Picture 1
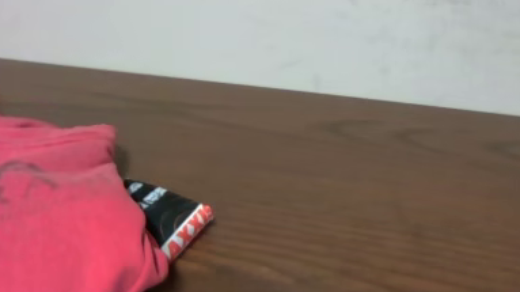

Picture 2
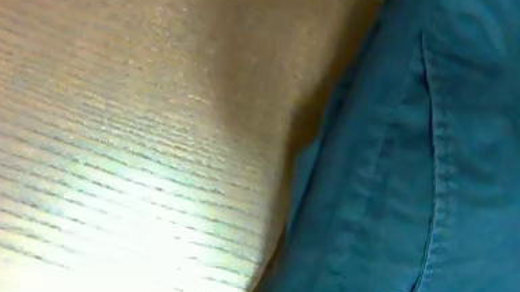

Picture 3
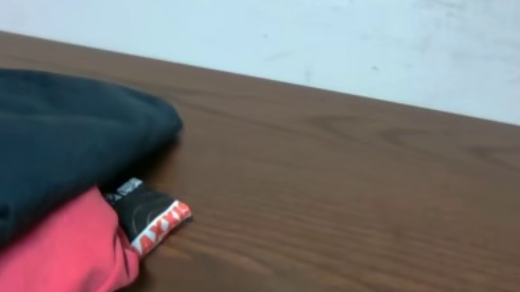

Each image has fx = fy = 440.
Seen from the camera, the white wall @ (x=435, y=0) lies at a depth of fifty-two centimetres.
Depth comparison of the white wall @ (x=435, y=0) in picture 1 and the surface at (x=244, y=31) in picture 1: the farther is the surface at (x=244, y=31) in picture 1.
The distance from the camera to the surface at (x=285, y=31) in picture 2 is twenty-one centimetres.
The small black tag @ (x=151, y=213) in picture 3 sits thirty-four centimetres from the camera.
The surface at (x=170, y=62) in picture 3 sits sixty-four centimetres from the camera.
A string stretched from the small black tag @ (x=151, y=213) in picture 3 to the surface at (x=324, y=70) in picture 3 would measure thirty-four centimetres.
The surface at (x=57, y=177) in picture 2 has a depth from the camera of twenty-one centimetres.
